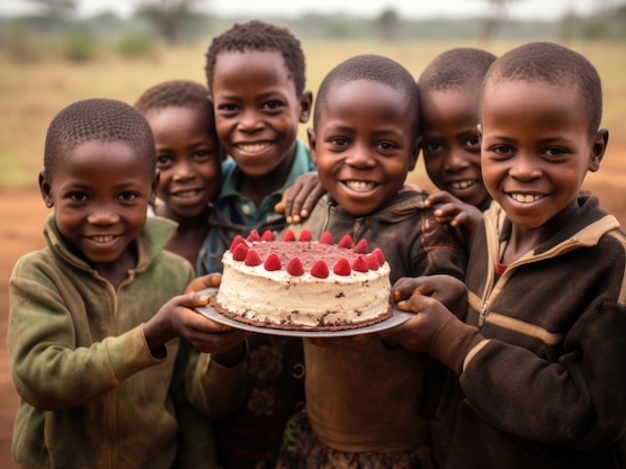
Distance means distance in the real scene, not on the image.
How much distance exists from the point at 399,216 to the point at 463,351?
2.29ft

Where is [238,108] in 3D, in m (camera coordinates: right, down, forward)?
(-0.38, -0.65, 3.73)

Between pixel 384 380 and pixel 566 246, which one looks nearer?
pixel 566 246

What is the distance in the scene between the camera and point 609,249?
229 centimetres

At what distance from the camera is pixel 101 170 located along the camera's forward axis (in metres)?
2.89

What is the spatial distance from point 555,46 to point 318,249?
1.12m

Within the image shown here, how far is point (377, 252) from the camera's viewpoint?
2636 millimetres

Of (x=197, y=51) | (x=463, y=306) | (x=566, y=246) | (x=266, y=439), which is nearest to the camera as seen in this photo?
(x=566, y=246)

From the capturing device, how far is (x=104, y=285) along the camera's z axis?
9.75 feet

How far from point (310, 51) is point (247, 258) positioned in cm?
3171

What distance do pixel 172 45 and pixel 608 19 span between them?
94.7ft

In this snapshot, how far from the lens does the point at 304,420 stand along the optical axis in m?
3.22

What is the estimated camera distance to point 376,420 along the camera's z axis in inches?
115

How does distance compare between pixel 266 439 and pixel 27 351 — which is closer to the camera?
pixel 27 351

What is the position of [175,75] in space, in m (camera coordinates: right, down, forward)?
(-5.10, -5.87, 26.95)

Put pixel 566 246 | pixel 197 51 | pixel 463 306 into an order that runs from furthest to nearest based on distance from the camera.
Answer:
1. pixel 197 51
2. pixel 463 306
3. pixel 566 246

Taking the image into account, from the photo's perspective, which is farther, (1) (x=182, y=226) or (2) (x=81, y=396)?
(1) (x=182, y=226)

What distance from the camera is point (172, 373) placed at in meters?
3.20

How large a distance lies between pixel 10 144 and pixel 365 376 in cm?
1770

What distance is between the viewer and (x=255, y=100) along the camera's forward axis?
12.2 ft

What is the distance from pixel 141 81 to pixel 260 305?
932 inches

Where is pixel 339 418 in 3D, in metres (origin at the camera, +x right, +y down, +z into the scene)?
(0.11, 0.75, 2.96)

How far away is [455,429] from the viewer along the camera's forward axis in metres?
2.70
